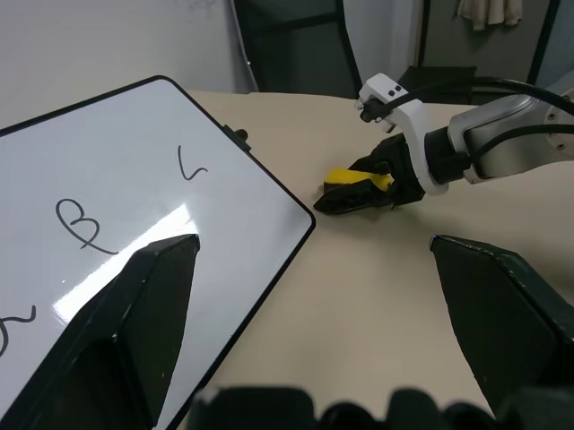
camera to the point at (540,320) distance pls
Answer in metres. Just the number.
0.062
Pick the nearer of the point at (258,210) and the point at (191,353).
point at (191,353)
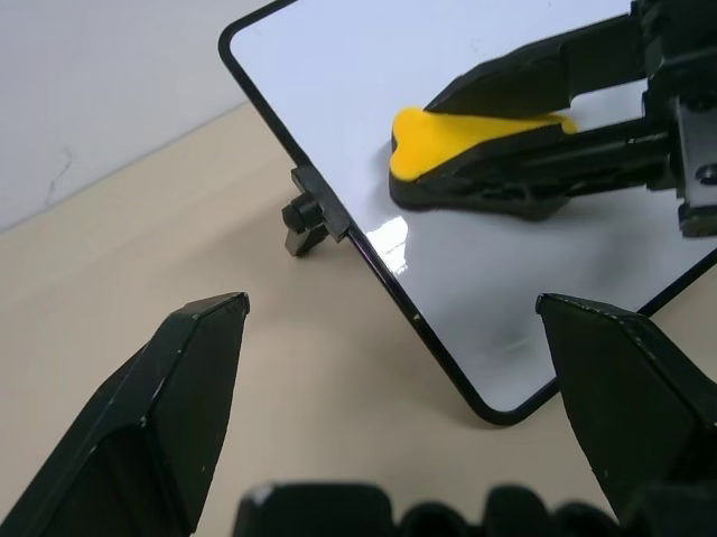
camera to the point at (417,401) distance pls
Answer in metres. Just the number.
0.186
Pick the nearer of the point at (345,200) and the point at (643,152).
point at (643,152)
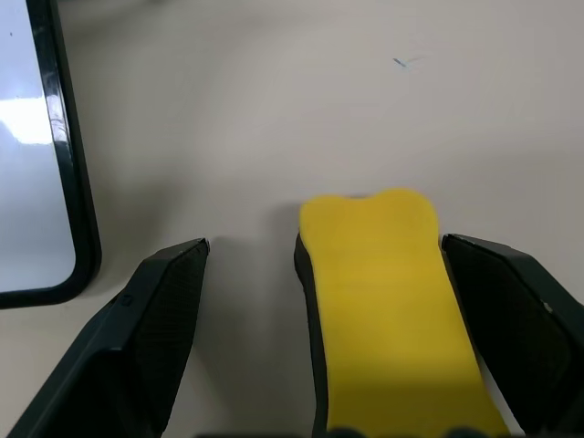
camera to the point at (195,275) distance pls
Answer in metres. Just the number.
0.087
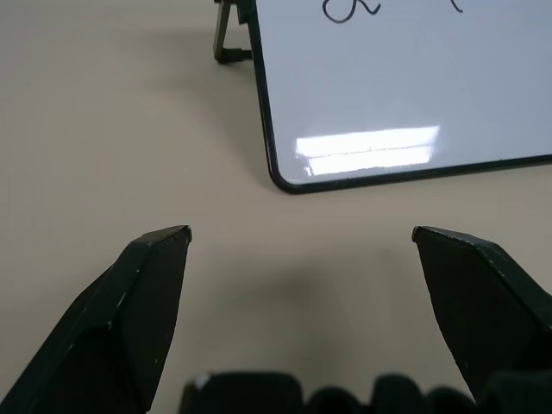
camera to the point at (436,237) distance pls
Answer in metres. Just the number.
0.091
